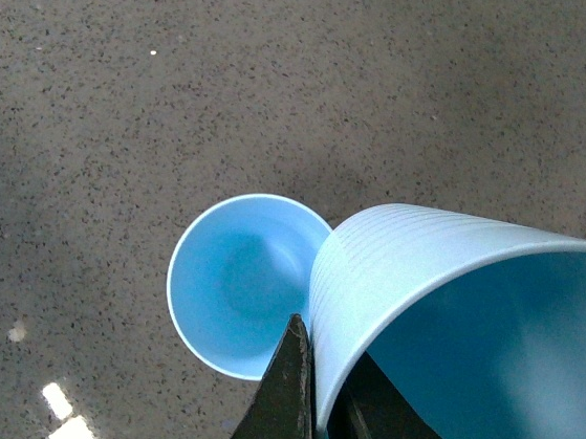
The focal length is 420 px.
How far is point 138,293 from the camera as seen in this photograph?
242 millimetres

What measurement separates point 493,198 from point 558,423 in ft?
0.605

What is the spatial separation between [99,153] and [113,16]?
91 millimetres

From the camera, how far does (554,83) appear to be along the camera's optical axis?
0.959 feet

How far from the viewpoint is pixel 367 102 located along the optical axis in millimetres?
275

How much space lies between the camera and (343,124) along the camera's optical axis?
0.271 m

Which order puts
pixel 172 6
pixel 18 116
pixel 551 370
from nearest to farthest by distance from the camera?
pixel 551 370 < pixel 18 116 < pixel 172 6

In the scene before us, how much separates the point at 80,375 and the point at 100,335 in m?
0.025

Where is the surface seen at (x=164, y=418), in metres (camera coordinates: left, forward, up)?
(0.074, 0.233, -0.115)

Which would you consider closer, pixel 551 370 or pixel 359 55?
pixel 551 370

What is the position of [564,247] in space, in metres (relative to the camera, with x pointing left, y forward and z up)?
(-0.042, 0.066, -0.004)

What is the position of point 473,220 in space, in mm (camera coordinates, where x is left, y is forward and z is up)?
(-40, 95, 0)

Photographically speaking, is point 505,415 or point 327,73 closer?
point 505,415

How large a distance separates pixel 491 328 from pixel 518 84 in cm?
21.7

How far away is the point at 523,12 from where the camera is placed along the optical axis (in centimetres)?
29.8

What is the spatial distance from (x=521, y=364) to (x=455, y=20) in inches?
9.74

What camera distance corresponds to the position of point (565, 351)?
11.6 centimetres

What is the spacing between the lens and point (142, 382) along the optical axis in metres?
0.235

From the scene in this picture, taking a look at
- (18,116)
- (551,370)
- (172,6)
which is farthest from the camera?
(172,6)

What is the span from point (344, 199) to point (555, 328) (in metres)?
0.157

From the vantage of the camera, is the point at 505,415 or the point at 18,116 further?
the point at 18,116

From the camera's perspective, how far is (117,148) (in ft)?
0.831

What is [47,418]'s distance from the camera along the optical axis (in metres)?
0.227
